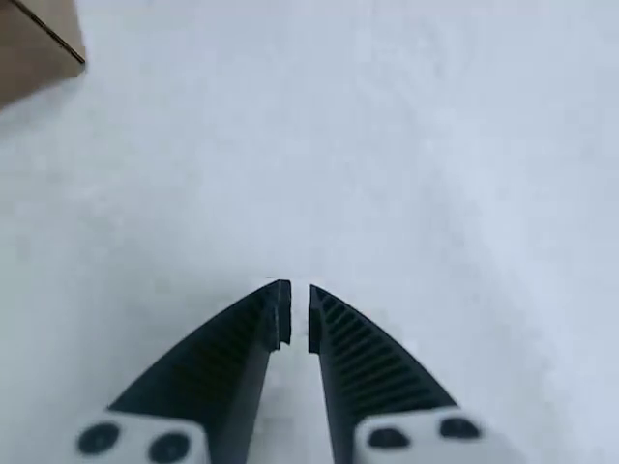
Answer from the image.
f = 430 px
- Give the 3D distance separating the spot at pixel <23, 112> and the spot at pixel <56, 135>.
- About 1.2 in.
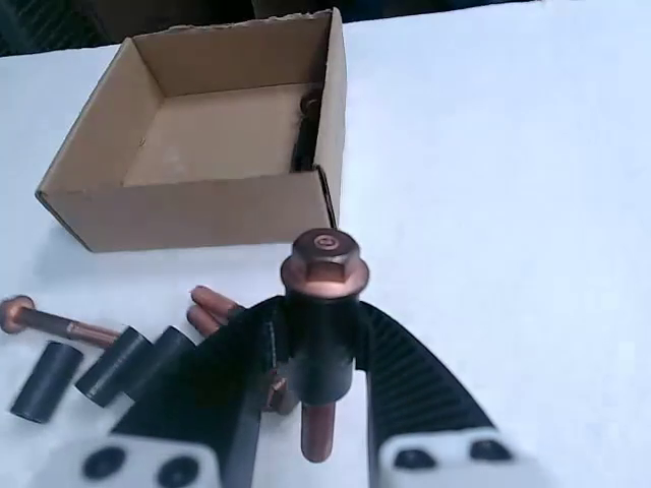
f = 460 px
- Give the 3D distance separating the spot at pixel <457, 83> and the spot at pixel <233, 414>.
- About 12.1 in.
